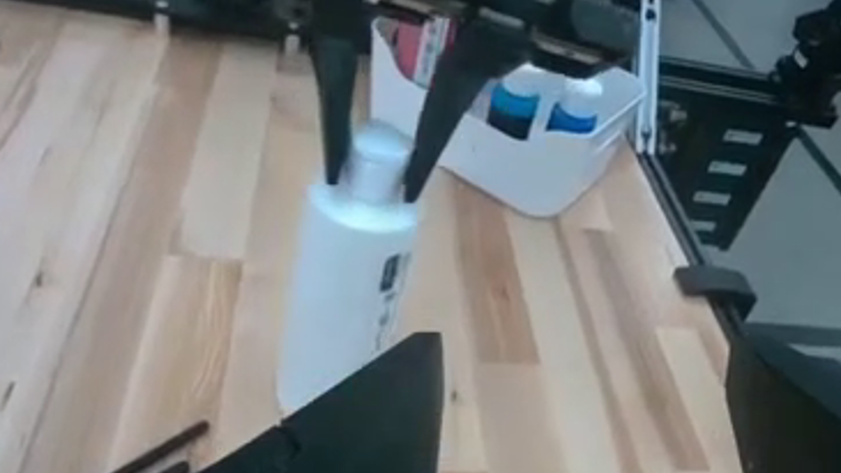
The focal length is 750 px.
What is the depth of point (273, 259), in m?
0.464
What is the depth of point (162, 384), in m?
0.375
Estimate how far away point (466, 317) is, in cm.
46.9
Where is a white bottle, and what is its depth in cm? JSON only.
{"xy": [360, 222], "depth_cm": 30.0}
